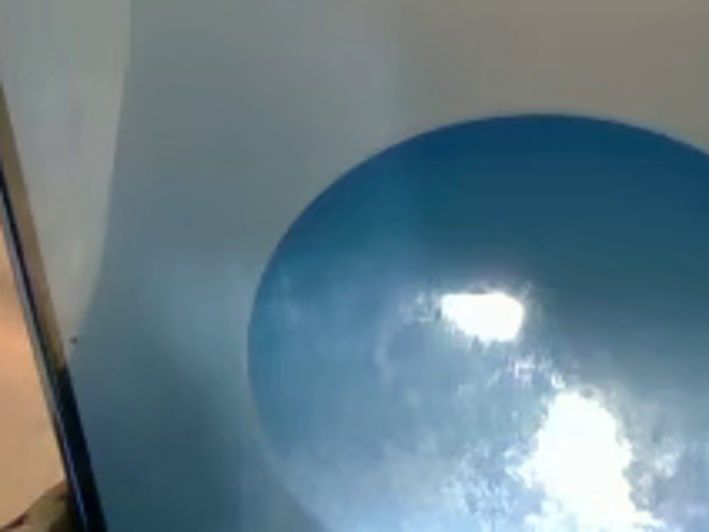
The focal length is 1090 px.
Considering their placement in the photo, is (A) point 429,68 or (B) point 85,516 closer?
(A) point 429,68

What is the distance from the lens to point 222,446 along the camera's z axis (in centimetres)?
8.7

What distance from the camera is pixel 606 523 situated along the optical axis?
8.3 centimetres

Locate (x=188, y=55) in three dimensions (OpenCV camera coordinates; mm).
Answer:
(-10, -13, 71)

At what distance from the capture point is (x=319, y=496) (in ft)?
0.286

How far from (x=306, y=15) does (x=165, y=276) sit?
22 mm

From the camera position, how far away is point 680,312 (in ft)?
0.238

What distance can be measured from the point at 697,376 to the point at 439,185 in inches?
0.90

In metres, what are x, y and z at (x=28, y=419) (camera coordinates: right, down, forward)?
(-0.034, 0.016, 0.128)

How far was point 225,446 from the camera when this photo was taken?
0.284 feet

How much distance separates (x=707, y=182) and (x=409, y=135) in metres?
0.019

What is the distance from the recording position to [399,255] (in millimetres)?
75

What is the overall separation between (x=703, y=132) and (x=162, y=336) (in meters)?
0.041

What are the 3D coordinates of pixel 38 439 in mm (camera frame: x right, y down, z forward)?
(-34, 19, 130)

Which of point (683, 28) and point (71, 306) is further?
point (71, 306)

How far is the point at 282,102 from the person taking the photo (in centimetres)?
7.1

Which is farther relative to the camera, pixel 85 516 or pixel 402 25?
pixel 85 516

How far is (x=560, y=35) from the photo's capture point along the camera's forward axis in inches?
2.55

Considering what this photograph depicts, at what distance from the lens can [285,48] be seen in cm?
6.9
